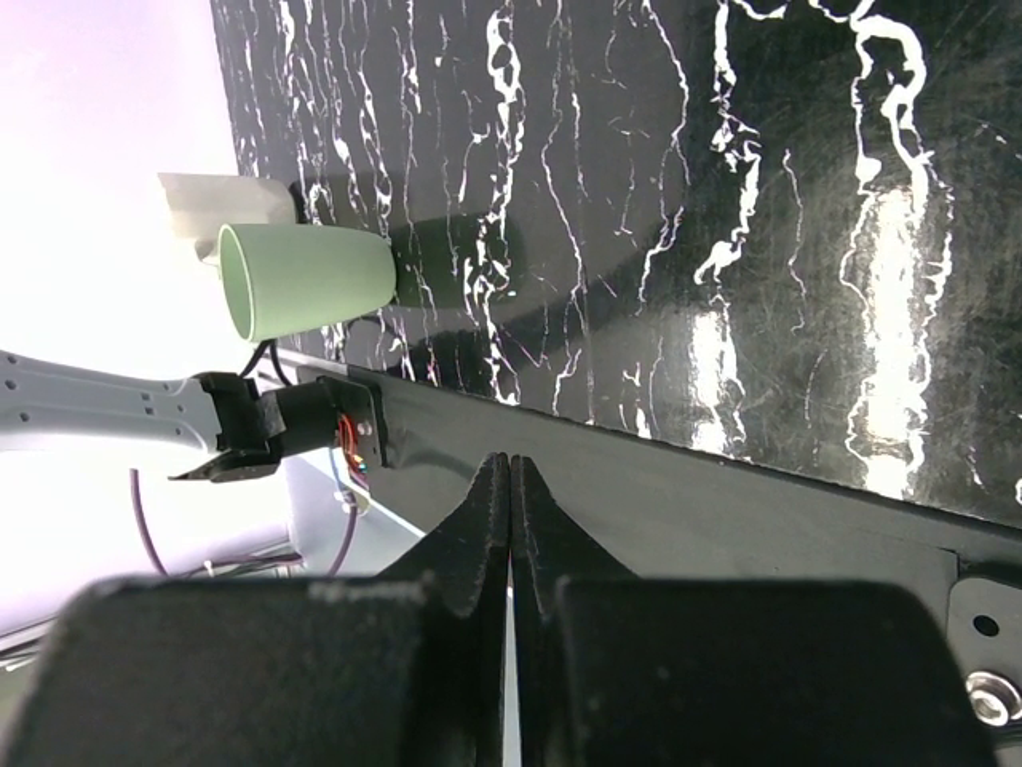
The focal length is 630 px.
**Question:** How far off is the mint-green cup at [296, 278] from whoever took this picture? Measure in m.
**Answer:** Looks like 0.398 m.

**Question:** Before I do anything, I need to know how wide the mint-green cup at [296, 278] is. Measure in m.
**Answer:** About 0.069 m.

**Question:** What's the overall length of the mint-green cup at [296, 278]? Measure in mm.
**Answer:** Approximately 120 mm.

